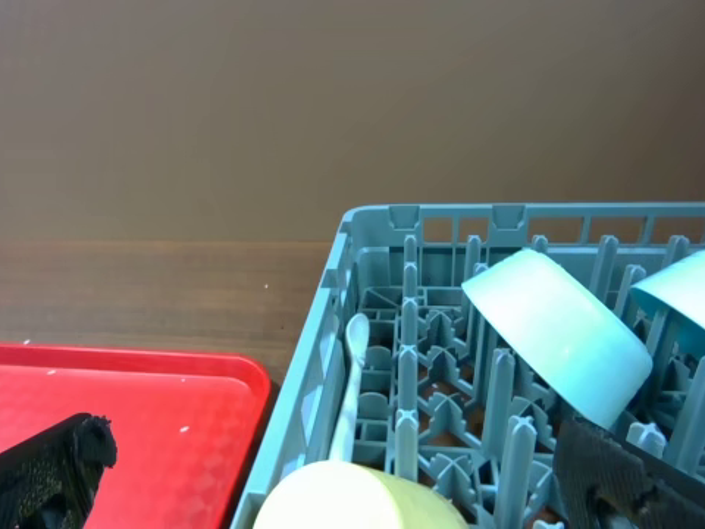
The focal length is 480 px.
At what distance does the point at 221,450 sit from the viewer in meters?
0.326

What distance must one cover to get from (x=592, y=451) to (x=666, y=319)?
255 mm

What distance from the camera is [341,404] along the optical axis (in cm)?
33.4

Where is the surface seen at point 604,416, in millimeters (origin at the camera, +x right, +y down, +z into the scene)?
(133, 80, 258)

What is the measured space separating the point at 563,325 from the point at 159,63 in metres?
0.541

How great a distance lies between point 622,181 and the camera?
567mm

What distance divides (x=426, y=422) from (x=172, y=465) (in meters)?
0.176

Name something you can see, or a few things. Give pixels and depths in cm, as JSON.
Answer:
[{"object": "cup", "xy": [348, 504], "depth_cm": 16.0}]

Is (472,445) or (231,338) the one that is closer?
(472,445)

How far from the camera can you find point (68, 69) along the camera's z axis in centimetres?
58.2

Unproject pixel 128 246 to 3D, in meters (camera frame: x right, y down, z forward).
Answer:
(-0.321, -0.026, 0.665)

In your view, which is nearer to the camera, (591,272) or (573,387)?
(573,387)

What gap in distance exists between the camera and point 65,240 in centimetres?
69.7

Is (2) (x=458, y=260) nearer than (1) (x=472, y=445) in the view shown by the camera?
No

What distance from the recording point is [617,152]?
55.4cm

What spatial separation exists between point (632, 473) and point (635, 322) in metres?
0.349

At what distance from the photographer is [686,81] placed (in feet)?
1.689

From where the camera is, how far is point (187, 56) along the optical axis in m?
0.560
